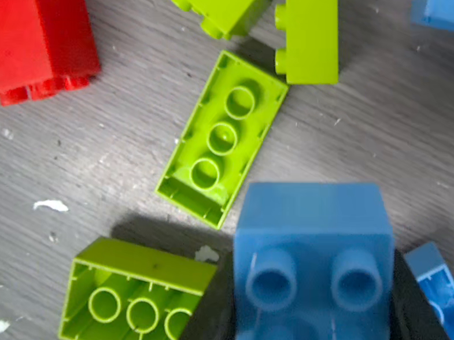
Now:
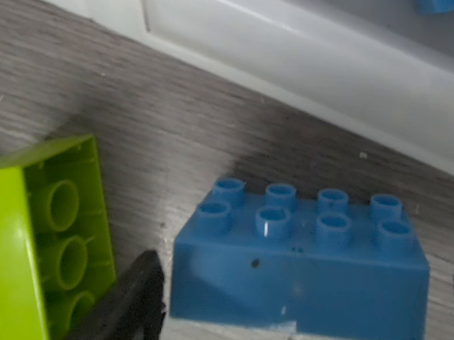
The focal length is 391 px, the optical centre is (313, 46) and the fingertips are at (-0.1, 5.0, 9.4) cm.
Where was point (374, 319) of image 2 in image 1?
out of view
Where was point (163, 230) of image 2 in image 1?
[376, 2]
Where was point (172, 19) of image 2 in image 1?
out of view
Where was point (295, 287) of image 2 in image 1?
out of view
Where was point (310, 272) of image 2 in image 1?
out of view
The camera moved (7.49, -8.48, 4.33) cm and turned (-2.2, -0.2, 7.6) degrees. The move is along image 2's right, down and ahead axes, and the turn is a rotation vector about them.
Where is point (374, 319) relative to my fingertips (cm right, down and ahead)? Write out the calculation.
Same point in image 1: out of view, so can't triangulate
Depth by eye ≈ 9.5 cm
Right of the camera ≈ 1.5 cm
Down from the camera ≈ 6.2 cm
Offset = (right, down, depth) - fingertips = (1.5, 6.2, 9.5) - (-0.1, 5.0, 9.4) = (1.6, 1.2, 0.1) cm
Between the fingers? maybe
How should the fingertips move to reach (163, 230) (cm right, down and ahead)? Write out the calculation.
Same point in image 1: (376, 2)
Lens distortion: small
Corrected for the turn = (376, 2) rotated by (2.2, 0.2, -7.6) degrees = (370, -21)
Disparity in y = -21 - 230 = -251 px
Pixels from centre = -21 - 46 = -67 px
Depth = (focal length × move down - pixels from centre × move ahead) / disparity = (391 × (-8.48) - (-67) × 4.33) / (-251) = (-3315.68 - (-290.11)) / (-251) = -3025.57 / (-251) = 12.1 cm
Right of the camera ≈ -4.6 cm
Down from the camera ≈ 5.3 cm
Offset = (right, down, depth) - fingertips = (-4.6, 5.3, 12.1) - (-0.1, 5.0, 9.4) = (-4.5, 0.3, 2.7) cm
Between the fingers? no
